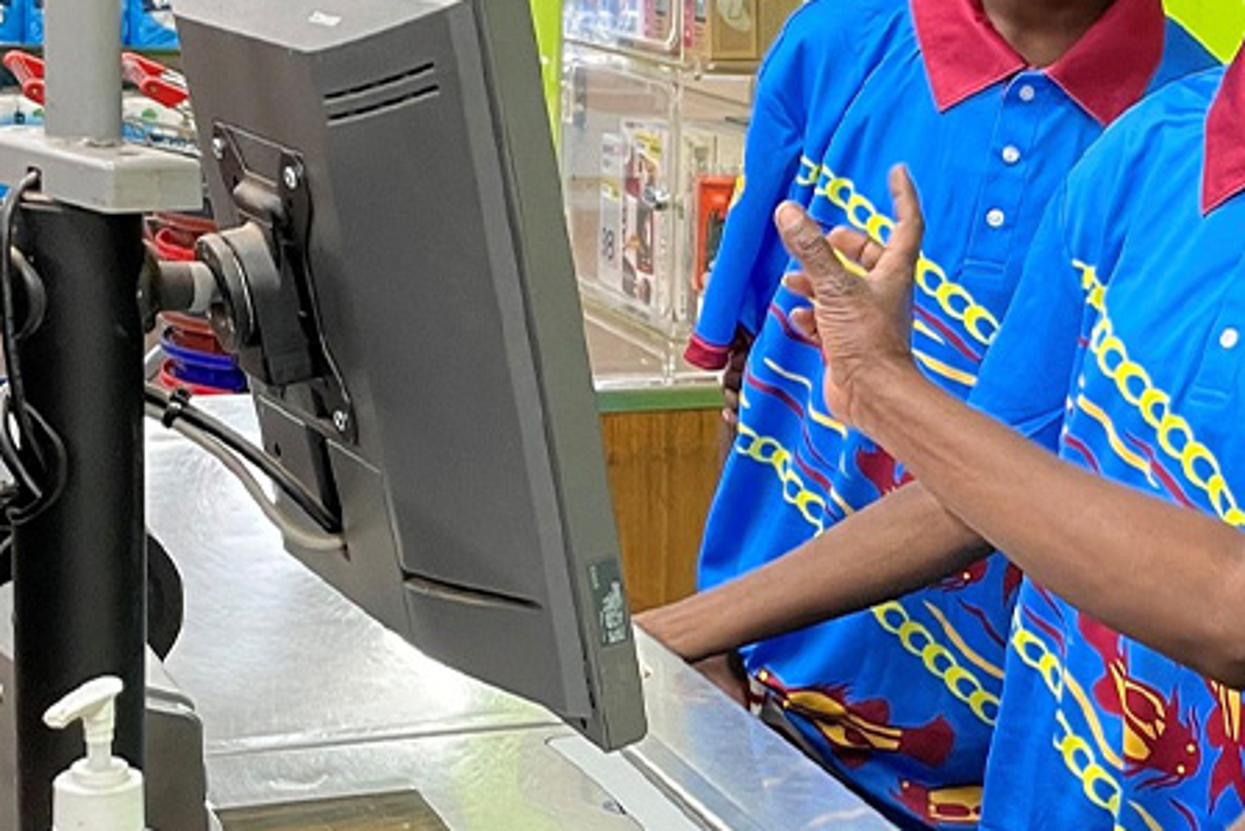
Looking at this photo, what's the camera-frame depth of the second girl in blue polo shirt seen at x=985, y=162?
223.6 centimeters

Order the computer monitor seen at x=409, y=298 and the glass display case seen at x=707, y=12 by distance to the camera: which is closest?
the computer monitor

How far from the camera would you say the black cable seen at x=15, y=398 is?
143.5 centimeters

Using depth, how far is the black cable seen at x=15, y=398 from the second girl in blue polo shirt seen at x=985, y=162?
92.3 centimeters

